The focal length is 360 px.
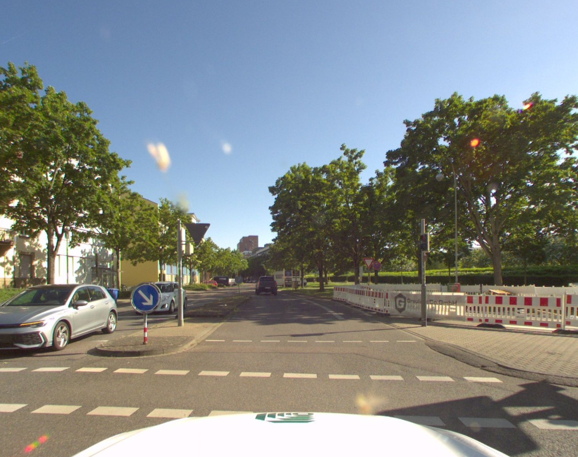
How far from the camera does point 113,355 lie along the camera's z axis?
668 centimetres

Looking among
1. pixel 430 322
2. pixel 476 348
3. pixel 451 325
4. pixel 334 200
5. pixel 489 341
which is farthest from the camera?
pixel 334 200

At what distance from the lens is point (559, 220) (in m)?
23.3

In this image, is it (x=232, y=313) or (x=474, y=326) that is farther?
(x=232, y=313)

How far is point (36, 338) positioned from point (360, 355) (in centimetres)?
656

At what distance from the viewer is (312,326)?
11.2 m

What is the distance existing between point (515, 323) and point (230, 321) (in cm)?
957

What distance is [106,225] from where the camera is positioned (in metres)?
25.8

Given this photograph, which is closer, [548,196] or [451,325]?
[451,325]

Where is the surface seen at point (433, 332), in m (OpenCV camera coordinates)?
(4.00, 2.87, 9.70)

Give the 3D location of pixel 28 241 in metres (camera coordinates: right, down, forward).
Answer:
(-21.72, 1.14, 29.24)

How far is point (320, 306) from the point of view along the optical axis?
19.3 m

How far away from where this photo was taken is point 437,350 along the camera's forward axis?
7301mm

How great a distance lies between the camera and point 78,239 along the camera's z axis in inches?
1193

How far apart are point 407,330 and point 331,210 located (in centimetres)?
1989

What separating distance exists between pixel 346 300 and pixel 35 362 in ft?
63.6

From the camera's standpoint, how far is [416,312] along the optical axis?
13.9m

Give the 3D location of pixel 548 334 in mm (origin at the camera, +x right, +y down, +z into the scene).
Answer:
(6733, 2741, 9127)

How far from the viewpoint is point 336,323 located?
39.5ft

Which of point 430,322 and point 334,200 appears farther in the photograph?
point 334,200

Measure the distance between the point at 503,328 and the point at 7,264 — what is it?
105 feet

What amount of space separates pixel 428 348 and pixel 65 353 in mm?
7564

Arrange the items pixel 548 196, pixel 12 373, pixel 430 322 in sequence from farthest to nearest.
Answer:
pixel 548 196 > pixel 430 322 > pixel 12 373
